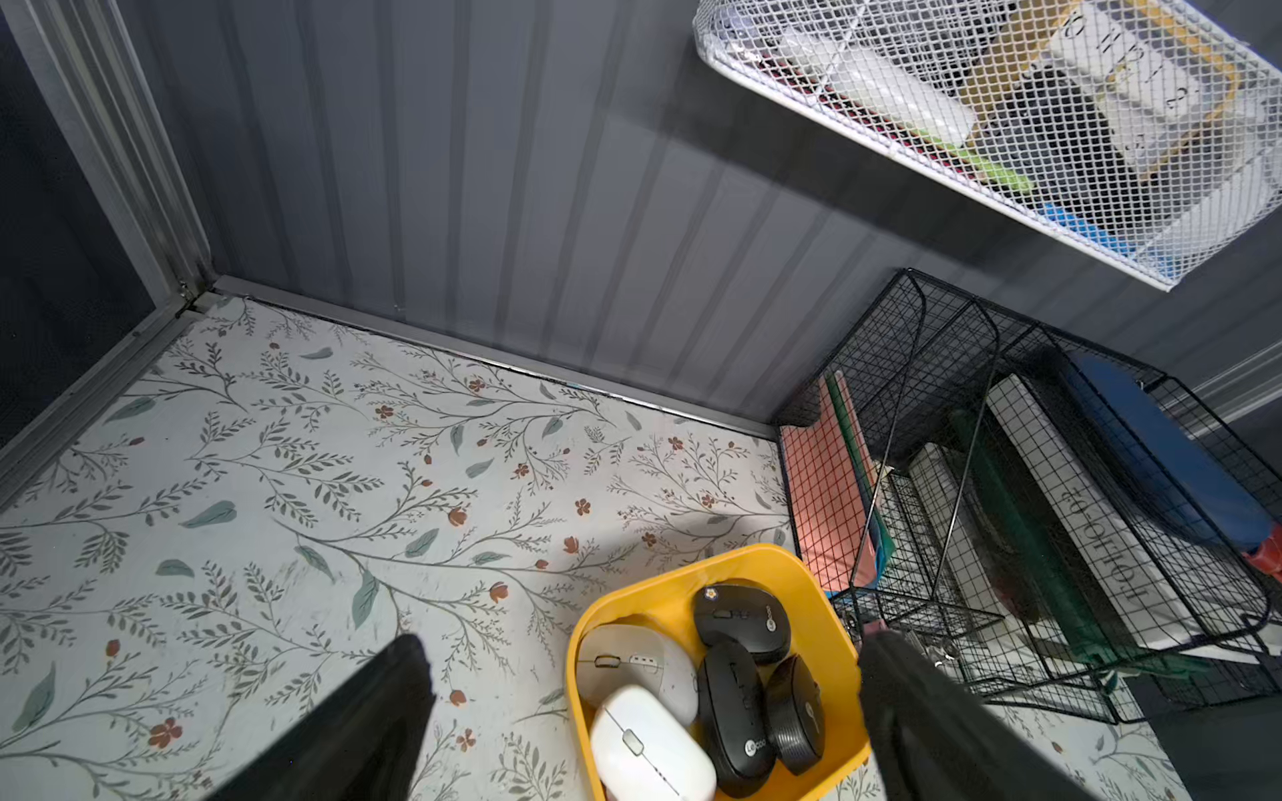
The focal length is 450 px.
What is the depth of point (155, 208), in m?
0.418
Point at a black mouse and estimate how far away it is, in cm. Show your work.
Pixel: (741, 615)
Edges: (694, 603), (790, 637)
Size in pixels = √((790 − 694)² + (637 − 603)²) = 102 px
Physical size ≈ 9.2 cm
Depth = focal length × physical size ÷ size in pixels = 450 × 9.2 ÷ 102 = 40.6 cm
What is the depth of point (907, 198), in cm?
42.2
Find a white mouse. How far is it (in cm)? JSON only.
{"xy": [652, 763], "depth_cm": 29.7}
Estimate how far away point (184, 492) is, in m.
0.345
